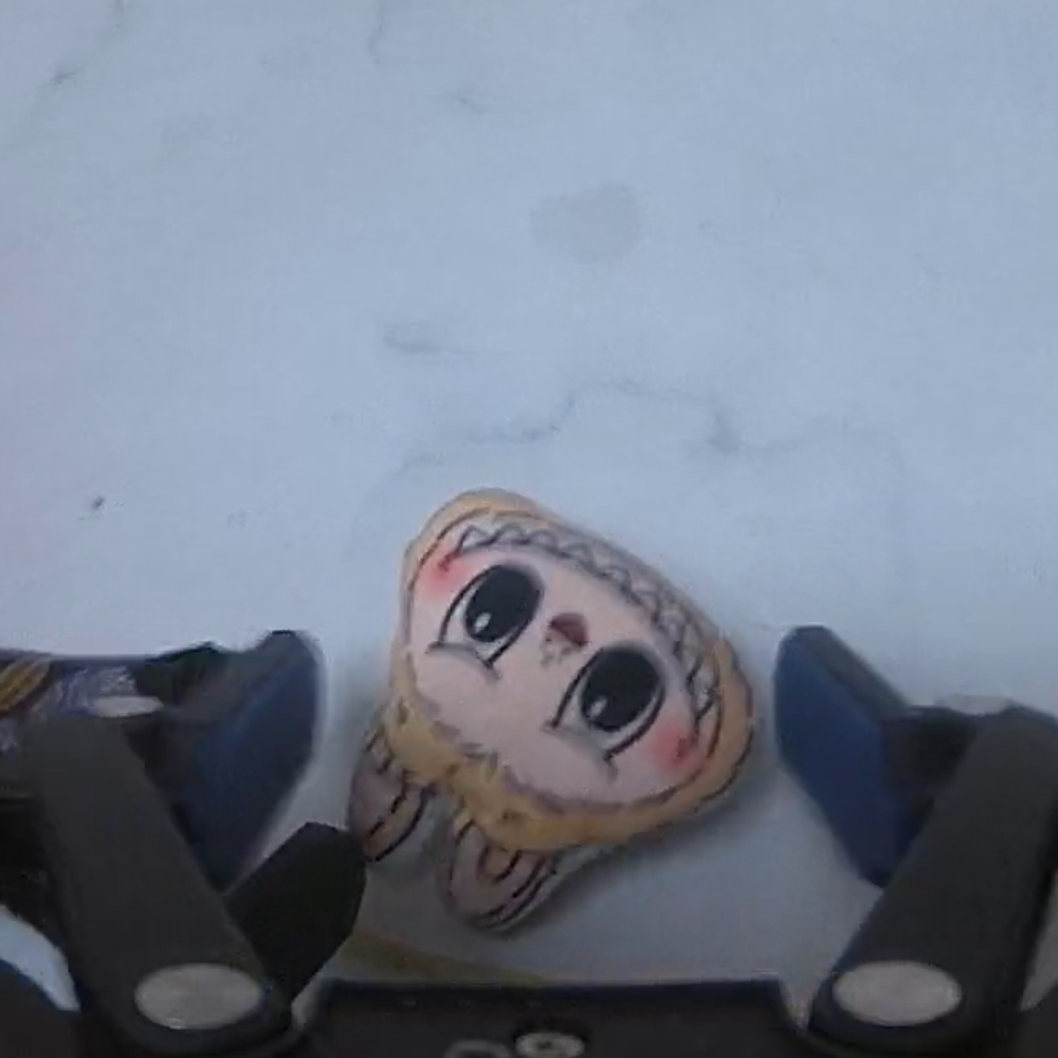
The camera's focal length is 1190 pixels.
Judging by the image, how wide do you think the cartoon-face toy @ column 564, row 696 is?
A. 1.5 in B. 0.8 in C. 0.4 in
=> A. 1.5 in
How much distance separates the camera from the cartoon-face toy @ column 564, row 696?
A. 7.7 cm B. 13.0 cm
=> B. 13.0 cm
